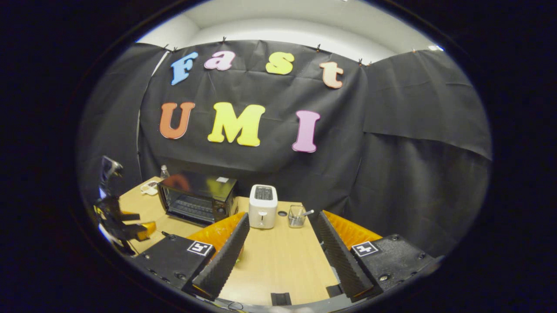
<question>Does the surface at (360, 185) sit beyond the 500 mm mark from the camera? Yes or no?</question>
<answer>yes</answer>
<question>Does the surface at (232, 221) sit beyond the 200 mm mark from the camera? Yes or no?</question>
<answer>no</answer>
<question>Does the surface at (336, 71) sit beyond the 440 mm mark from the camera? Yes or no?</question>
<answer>yes</answer>
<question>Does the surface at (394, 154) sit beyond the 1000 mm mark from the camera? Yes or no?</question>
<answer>no</answer>
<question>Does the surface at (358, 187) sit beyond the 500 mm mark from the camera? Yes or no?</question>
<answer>yes</answer>
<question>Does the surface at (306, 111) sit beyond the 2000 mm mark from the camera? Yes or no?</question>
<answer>no</answer>
